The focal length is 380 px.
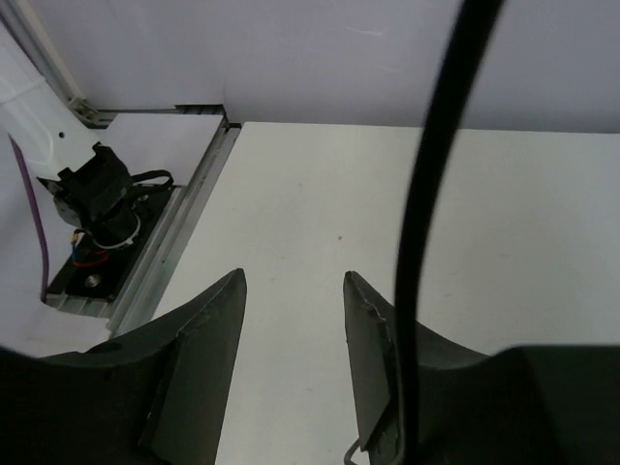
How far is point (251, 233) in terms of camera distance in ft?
1.712

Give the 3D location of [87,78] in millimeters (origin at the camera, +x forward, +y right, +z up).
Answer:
(718, -426, 305)

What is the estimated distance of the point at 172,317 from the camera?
0.316 feet

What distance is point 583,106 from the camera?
1.948 feet

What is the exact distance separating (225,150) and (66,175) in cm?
29.2

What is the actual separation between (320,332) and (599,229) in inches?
14.79

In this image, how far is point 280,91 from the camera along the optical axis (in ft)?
2.200

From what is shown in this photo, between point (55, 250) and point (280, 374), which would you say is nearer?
point (280, 374)

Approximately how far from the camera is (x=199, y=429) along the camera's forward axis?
0.089 meters

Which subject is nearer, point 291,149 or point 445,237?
point 445,237

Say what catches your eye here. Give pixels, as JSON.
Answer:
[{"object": "thin black cable", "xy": [426, 223]}]

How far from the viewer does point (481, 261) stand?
0.460 meters

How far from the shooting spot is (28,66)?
14.22 inches

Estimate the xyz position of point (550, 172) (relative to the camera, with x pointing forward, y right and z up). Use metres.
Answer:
(0.541, 0.346, 0.094)

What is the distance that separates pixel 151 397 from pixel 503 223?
51.5cm

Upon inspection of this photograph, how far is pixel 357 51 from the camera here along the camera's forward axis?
1.942 ft

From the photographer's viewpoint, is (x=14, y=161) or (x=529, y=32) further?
(x=14, y=161)

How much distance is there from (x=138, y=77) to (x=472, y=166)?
0.607 m
